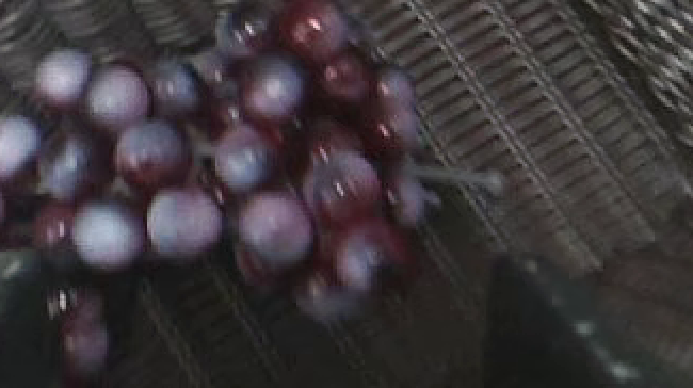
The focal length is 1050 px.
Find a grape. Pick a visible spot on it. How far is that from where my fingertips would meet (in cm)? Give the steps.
Where the fingertips would meet: pixel (269, 355), depth ≈ 12.0 cm
Grape: pixel (182, 218), depth ≈ 26.6 cm
Forward = object depth − fingertip depth = 26.6 − 12.0 = 14.6 cm
Right of the fingertips ≈ -1.9 cm
Down from the fingertips ≈ 0.9 cm
Straight-line distance = √(forward² + right² + down²) = √(14.6² + (-1.9)² + 0.9²) = 14.8 cm
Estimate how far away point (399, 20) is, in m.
0.355
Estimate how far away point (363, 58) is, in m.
0.294
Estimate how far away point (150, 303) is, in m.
0.328
